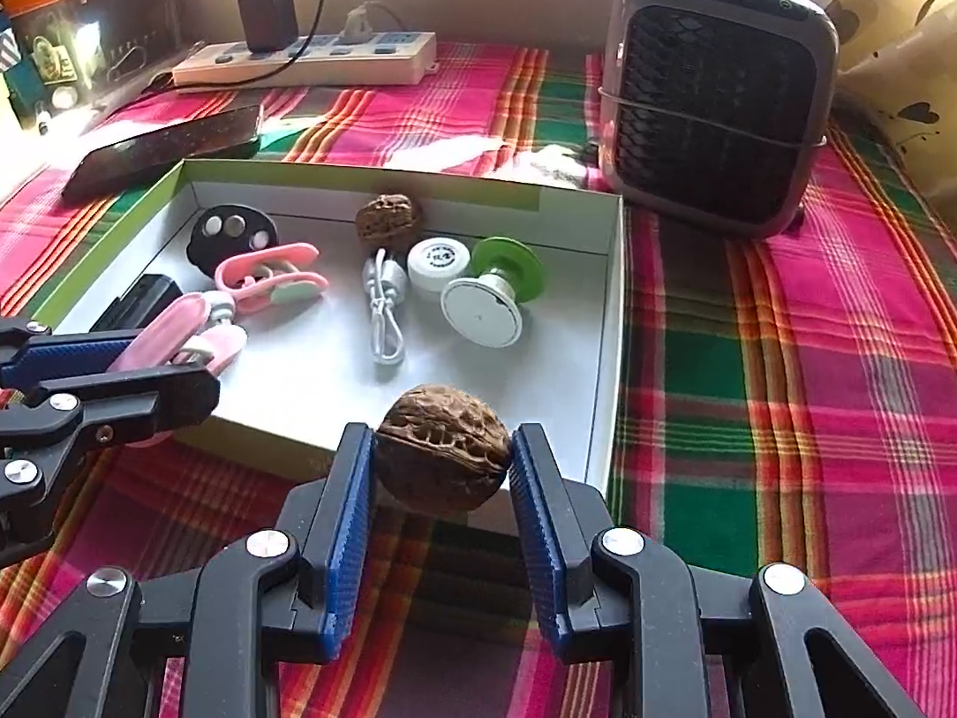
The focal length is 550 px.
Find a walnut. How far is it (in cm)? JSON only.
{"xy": [439, 445], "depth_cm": 11.1}
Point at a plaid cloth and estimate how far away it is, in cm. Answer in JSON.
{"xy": [826, 397], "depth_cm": 19.1}
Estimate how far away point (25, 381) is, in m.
0.120
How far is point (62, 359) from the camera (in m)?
0.128
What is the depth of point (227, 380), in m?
0.215
